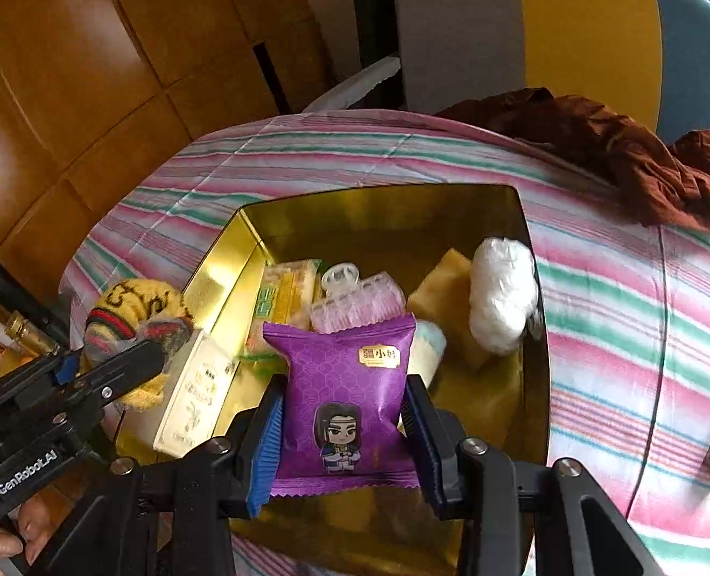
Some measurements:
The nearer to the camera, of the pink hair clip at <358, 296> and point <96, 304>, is point <96, 304>.
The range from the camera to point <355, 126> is 498 millimetres.
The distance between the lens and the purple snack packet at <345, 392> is 98 millimetres.
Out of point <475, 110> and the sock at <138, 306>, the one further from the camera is point <475, 110>.
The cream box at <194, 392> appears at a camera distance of 209 millimetres.
